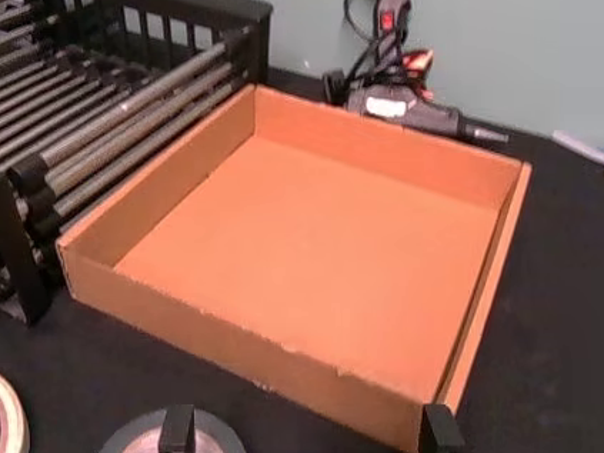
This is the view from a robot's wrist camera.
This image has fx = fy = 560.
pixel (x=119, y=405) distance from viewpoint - 25.0 centimeters
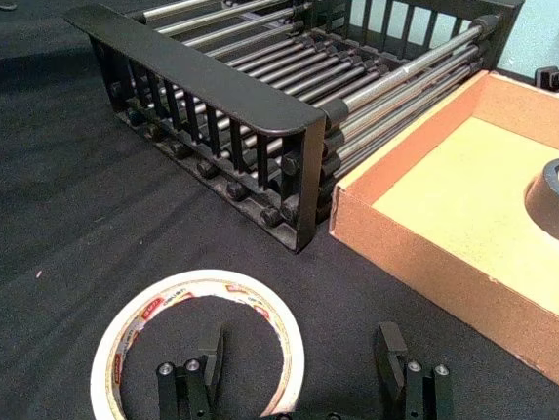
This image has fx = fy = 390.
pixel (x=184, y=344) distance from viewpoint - 18.3 centimeters
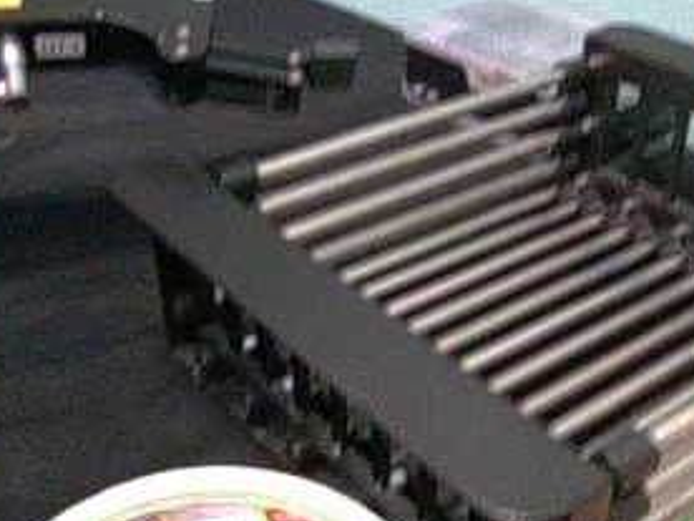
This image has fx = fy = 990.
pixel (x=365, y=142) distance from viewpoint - 40.9 centimeters
